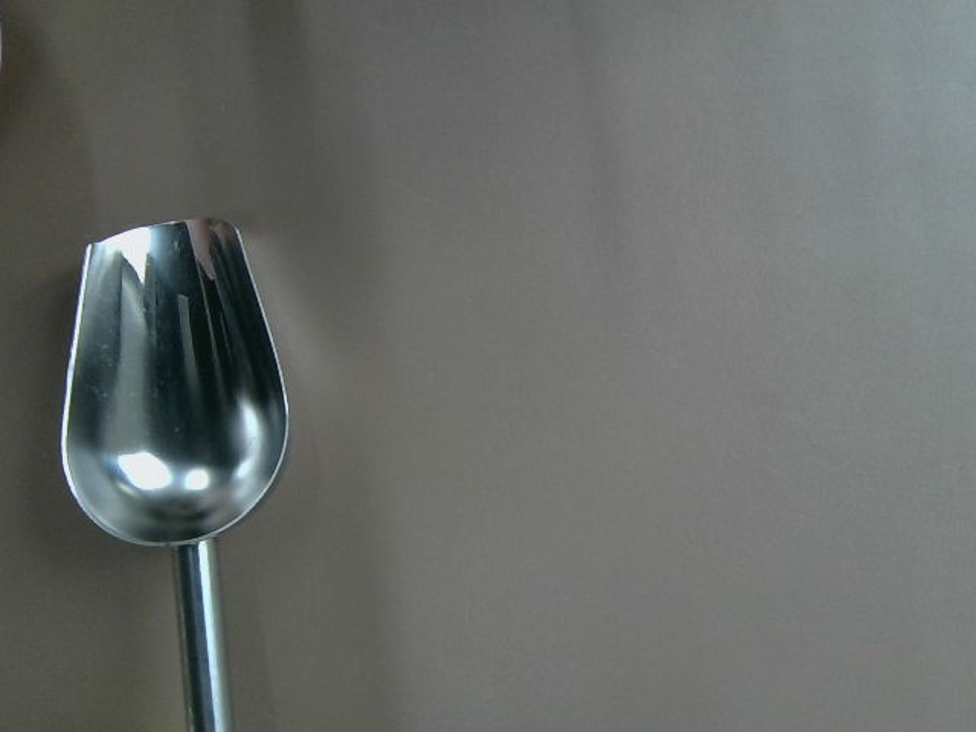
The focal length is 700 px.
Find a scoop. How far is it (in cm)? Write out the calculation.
Position in the image: (173, 389)
Edges: (64, 461), (273, 483)
Size in pixels = √((273 - 64)² + (483 - 461)²) = 210 px
Actual size ≈ 8.8 cm
Distance from the camera = focal length × actual size / size in pixels = 700 × 8.8 / 210 = 29.3 cm
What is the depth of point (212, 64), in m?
0.335
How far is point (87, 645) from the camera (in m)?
0.342
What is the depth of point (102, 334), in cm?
31.7
